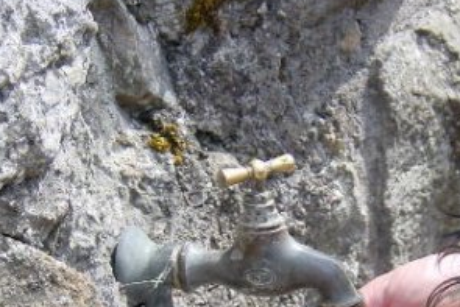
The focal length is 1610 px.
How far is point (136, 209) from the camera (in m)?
0.851
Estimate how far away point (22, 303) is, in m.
0.768
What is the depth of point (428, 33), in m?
0.993
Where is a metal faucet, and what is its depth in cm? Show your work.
Location: (233, 265)
Edge pixels: (114, 275), (332, 259)
Size in the image = √((332 - 114)² + (275 - 259)²) = 219 px
Real size ≈ 11.1 cm
Distance from the camera = focal length · real size / size in the image = 1610 · 11.1 / 219 = 81.6 cm
